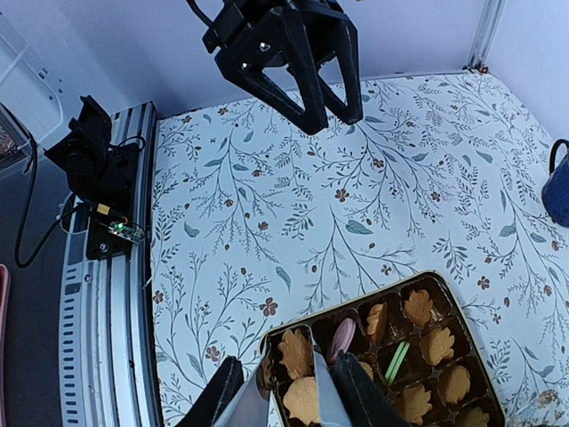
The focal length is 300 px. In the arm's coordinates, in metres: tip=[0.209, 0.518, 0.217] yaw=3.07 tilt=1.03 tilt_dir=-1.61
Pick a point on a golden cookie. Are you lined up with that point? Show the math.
Golden cookie: at (295, 347)
Going straight down, the gripper lands at: (301, 379)
Error right in the picture ≈ -0.004 m
Error up in the picture ≈ 0.028 m
Picture right, in the arm's axes = (cos(yaw), sin(yaw)) = (cos(3.07), sin(3.07)) = (-0.997, 0.072)
Picture up, in the arm's axes = (-sin(yaw), cos(yaw)) = (-0.072, -0.997)
Move = error right · picture right + error up · picture up = -0.004 · (-0.997, 0.072) + 0.028 · (-0.072, -0.997) = (0.002, -0.028) m
Target = tip + move = (0.209, 0.518) + (0.002, -0.028) = (0.211, 0.490) m
Length of the move = √(0.002² + (-0.028)²) = 0.028 m
Lined up (within 0.02 m)? 0.028 ≥ 0.02, so no
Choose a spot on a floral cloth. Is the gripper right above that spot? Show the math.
Floral cloth: at (281, 224)
Going straight down, the gripper lands at: (301, 379)
Error right in the picture ≈ -0.018 m
Error up in the picture ≈ 0.176 m
Picture right, in the arm's axes = (cos(yaw), sin(yaw)) = (cos(3.07), sin(3.07)) = (-0.997, 0.072)
Picture up, in the arm's axes = (-sin(yaw), cos(yaw)) = (-0.072, -0.997)
Move = error right · picture right + error up · picture up = -0.018 · (-0.997, 0.072) + 0.176 · (-0.072, -0.997) = (0.005, -0.177) m
Target = tip + move = (0.209, 0.518) + (0.005, -0.177) = (0.214, 0.341) m
Length of the move = √(0.005² + (-0.177)²) = 0.177 m
Lined up (within 0.02 m)? 0.177 ≥ 0.02, so no
